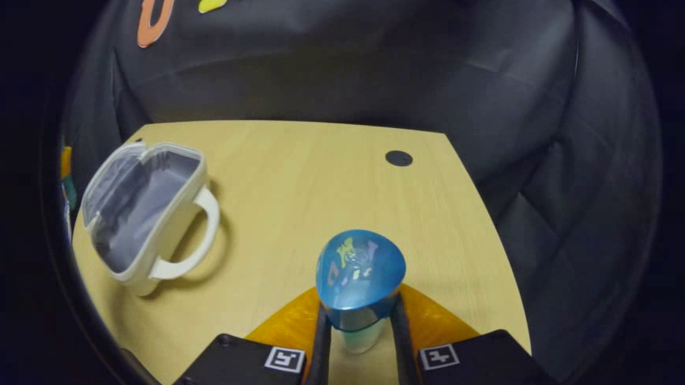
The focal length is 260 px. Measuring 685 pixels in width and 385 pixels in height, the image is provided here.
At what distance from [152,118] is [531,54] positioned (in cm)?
115.4

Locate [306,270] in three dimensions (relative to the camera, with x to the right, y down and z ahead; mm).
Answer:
(-45, 111, 310)

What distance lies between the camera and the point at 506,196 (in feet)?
2.705

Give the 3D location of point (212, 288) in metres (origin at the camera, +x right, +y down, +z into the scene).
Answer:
(-0.165, 0.136, 0.278)

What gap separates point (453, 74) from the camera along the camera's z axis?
1.763 ft

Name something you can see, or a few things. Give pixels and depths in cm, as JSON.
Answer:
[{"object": "open suitcase", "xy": [142, 213], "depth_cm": 35.2}, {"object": "blue cap", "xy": [359, 274], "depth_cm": 9.7}, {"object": "wooden table", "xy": [320, 199], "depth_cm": 41.4}]

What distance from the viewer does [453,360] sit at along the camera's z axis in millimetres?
63

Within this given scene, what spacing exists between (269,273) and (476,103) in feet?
2.124

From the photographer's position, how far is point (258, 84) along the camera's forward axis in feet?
1.966

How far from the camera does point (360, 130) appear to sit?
24.24 inches

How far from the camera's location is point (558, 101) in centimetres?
52.2

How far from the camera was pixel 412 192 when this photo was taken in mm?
437

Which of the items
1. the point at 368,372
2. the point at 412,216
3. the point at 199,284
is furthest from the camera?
the point at 412,216

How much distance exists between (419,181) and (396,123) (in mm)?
268

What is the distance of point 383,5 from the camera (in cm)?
43.0

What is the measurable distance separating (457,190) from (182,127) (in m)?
0.744

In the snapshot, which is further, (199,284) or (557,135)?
(557,135)

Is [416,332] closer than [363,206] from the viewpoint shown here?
Yes
